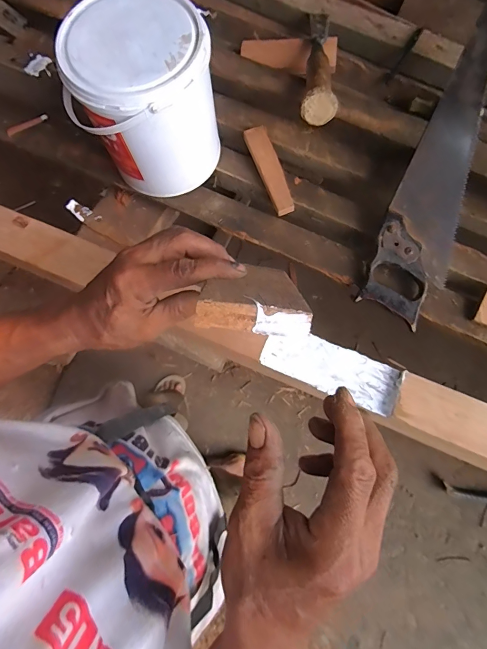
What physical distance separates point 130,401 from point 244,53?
0.575m

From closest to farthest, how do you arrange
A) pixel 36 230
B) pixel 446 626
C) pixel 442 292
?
pixel 36 230, pixel 442 292, pixel 446 626

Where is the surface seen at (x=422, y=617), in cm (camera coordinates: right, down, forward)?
(52.2, 85.0, 114.3)

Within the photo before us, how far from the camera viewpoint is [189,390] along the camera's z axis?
129.2 cm

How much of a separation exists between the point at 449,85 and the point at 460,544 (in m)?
1.279

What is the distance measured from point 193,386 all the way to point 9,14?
3.427 ft

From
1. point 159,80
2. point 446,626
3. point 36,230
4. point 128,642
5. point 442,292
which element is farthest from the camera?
point 446,626

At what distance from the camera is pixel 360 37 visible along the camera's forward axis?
1.923 ft

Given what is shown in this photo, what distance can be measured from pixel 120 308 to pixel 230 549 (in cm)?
18.4

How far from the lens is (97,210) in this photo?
619mm

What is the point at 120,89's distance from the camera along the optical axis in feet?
1.308

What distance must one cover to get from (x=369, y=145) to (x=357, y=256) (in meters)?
0.182

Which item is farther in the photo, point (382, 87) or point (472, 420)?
point (382, 87)

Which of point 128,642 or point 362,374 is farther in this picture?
point 362,374

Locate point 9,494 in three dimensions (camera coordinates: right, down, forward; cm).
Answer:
(-14.8, 10.6, 24.0)

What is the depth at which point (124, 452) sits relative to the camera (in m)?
0.412

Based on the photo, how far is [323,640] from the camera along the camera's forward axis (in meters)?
1.165

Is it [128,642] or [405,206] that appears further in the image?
[405,206]

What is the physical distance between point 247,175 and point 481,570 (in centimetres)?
135.6

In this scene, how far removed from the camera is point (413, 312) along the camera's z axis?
1.685 ft

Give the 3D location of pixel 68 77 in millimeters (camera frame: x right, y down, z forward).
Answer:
(-198, -281, 402)

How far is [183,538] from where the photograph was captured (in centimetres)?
40.1

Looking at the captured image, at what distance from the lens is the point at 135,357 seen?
128.6 centimetres
